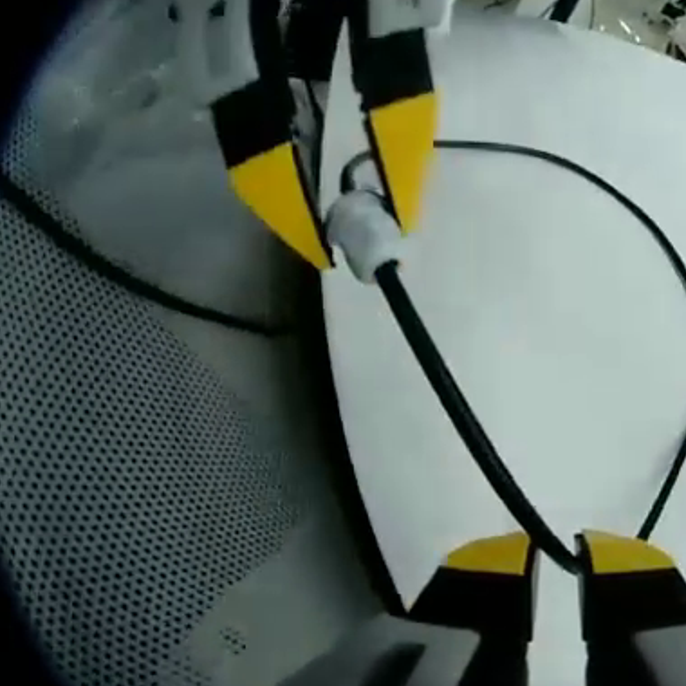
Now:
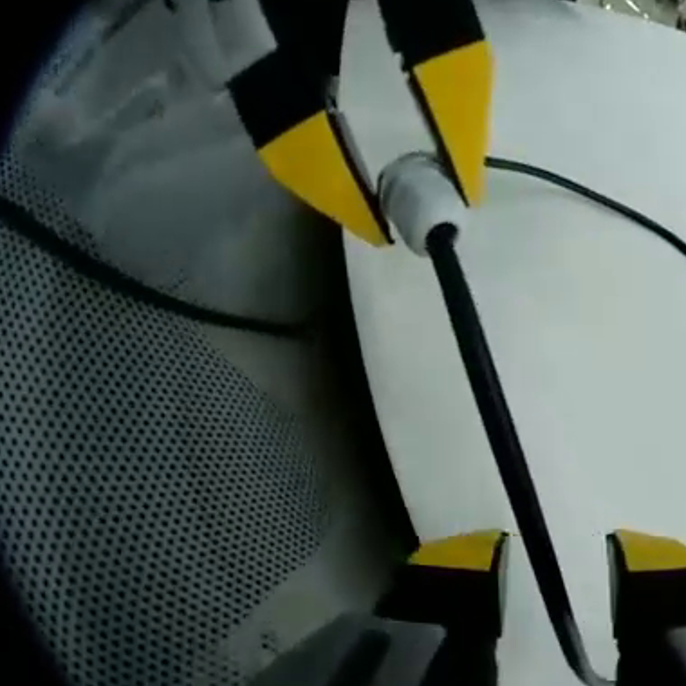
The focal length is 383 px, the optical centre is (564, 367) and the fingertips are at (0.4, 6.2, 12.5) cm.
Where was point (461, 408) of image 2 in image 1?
[424, 423]
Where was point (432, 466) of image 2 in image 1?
[392, 472]
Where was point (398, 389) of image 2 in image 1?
[360, 399]
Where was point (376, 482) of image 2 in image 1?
[339, 484]
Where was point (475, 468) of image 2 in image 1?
[433, 478]
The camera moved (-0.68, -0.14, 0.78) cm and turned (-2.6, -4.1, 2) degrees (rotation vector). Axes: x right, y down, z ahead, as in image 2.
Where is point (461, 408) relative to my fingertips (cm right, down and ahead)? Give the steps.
In image 1: (424, 423)
Lens distortion: small
Corrected for the turn = (424, 423) rotated by (2.6, 4.1, -2) degrees = (457, 409)
Disparity in x = 457 − 461 = -4 px, too small to triangulate
Depth by eye ≈ 17.9 cm
Right of the camera ≈ -5.0 cm
Down from the camera ≈ 2.0 cm
Offset = (right, down, depth) − fingertips = (-5.0, 2.0, 17.9) − (0.4, 6.2, 12.5) = (-5.4, -4.2, 5.4) cm
Between the fingers? no
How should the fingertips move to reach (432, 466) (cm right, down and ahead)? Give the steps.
In image 1: (392, 472)
Lens distortion: too large to triangulate
Depth by eye ≈ 16.7 cm
Right of the camera ≈ -6.2 cm
Down from the camera ≈ 4.6 cm
Offset = (right, down, depth) − fingertips = (-6.2, 4.6, 16.7) − (0.4, 6.2, 12.5) = (-6.6, -1.6, 4.2) cm
Between the fingers? no
